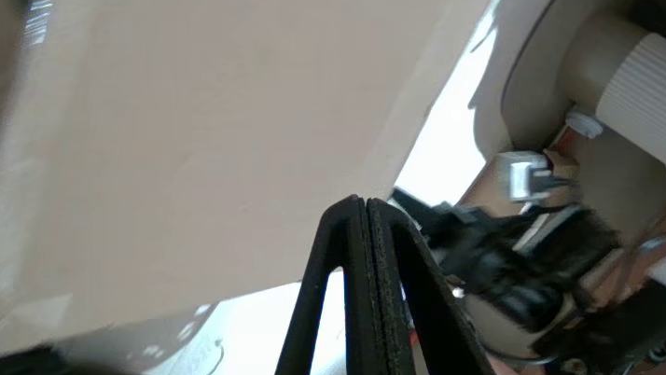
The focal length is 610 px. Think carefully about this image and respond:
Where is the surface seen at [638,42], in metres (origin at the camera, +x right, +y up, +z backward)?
(0.468, 0.221, -0.969)

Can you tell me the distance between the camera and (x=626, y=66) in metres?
0.964

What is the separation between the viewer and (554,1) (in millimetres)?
829

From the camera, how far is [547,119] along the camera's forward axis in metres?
1.164

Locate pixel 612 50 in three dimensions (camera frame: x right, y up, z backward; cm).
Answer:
(42.9, 20.8, -96.9)

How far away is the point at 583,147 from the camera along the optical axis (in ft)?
4.150

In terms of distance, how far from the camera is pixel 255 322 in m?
0.812

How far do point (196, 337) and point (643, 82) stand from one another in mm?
759

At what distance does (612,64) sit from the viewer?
3.188 feet

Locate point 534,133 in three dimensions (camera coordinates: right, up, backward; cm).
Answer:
(37.5, 9.8, -116.1)

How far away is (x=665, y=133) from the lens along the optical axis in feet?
3.103

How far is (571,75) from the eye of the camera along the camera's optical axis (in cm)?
101.3

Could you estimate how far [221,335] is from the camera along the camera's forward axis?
0.759 metres
